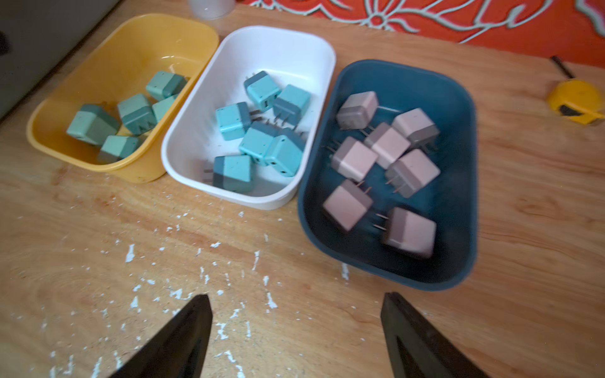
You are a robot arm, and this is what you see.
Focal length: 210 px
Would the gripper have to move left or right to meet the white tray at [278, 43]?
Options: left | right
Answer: left
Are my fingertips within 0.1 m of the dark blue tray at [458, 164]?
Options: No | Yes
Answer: No
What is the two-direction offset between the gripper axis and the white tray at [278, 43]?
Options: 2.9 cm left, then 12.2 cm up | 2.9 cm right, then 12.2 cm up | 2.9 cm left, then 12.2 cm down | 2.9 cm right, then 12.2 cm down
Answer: 2.9 cm left, then 12.2 cm up
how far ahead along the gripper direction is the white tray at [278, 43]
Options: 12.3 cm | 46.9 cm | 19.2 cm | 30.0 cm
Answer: 30.0 cm
